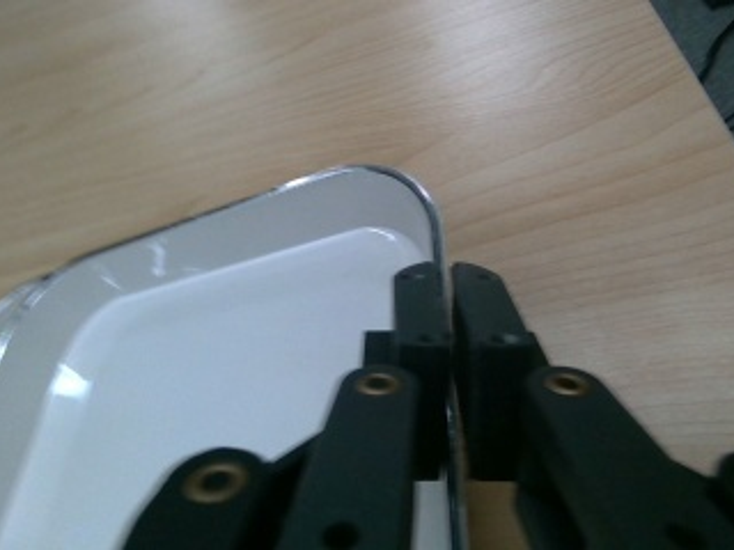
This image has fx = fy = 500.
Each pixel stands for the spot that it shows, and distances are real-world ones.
**Question:** Measure how far the spot at pixel (30, 484) and the spot at pixel (558, 69) are from each other. Round it.
**Answer:** about 24 cm

**Question:** Estimate the distance between the camera and the spot at pixel (430, 163). Round it.
**Answer:** about 19 cm

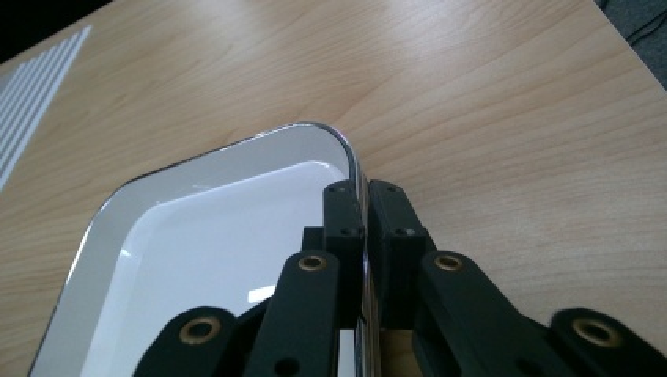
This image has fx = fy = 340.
**Question:** Measure how far the spot at pixel (76, 142) and the spot at pixel (224, 190) are from each other. Round it.
**Answer:** about 22 cm

**Question:** Estimate the distance between the camera and the spot at pixel (445, 286). Round it.
**Answer:** about 6 cm

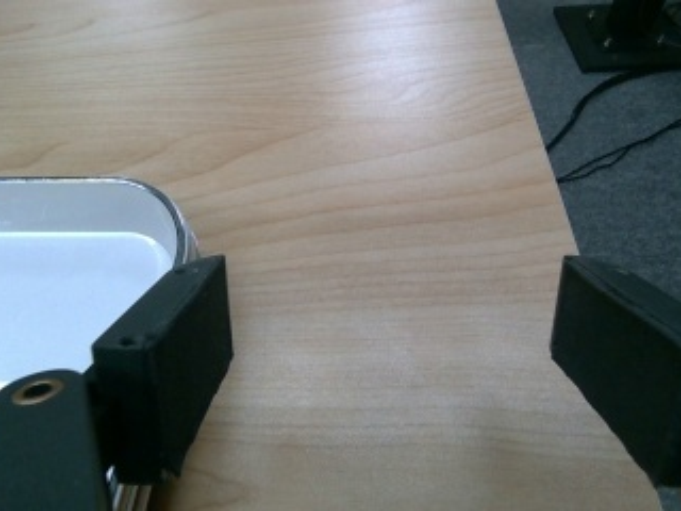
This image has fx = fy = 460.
**Question:** Measure how far the spot at pixel (418, 50) and the spot at pixel (309, 386) are from each other. Round it.
**Answer:** about 16 cm

**Question:** Estimate the distance between the camera and the spot at pixel (335, 130). Round it.
**Answer:** about 19 cm

